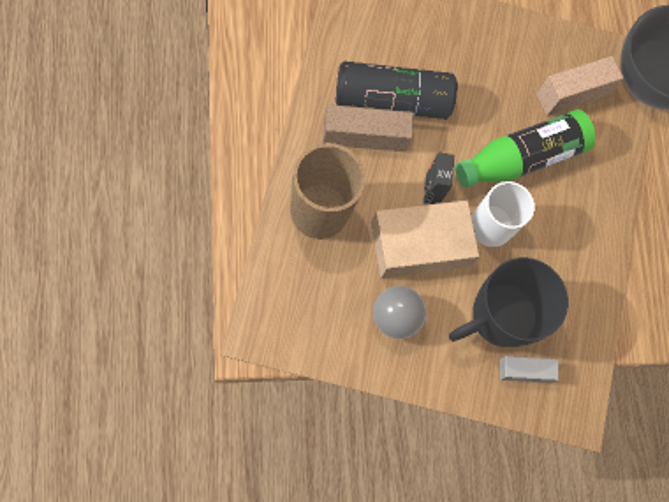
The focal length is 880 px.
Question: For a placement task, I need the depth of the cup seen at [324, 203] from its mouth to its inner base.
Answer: About 10 centimetres.

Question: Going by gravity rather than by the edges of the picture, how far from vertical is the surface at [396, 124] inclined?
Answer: About 90 degrees.

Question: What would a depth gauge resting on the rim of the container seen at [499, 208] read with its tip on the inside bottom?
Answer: About 7 centimetres.

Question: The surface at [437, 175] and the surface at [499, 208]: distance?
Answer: About 11 centimetres.

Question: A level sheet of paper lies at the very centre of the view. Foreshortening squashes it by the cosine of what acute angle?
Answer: About 18 degrees.

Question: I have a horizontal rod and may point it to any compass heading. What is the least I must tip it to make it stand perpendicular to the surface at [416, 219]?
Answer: About 90 degrees.

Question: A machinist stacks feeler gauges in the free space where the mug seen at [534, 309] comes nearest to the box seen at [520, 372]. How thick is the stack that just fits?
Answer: About 1 centimetre.

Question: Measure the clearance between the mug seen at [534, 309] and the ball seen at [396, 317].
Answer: About 3 centimetres.

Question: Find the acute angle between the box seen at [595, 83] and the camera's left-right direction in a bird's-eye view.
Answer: About 21 degrees.

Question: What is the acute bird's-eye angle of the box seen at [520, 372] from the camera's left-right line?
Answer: About 2 degrees.

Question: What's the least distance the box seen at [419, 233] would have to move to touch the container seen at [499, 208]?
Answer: About 1 centimetre.

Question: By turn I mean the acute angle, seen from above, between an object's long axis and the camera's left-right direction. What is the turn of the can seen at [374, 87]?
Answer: About 4 degrees.

